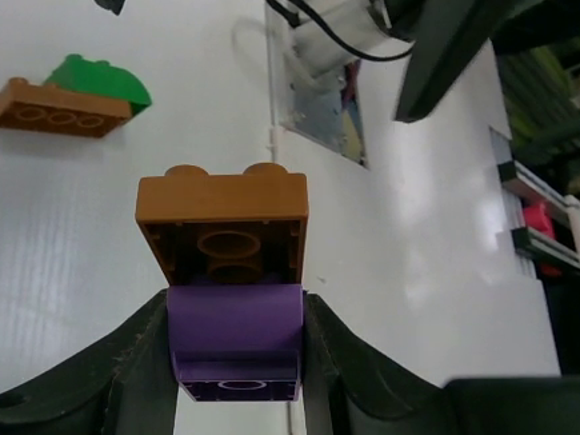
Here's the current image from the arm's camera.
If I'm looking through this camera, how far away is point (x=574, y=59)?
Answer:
557 cm.
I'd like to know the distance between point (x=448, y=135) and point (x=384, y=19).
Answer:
32 cm.
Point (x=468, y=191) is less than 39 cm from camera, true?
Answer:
No.
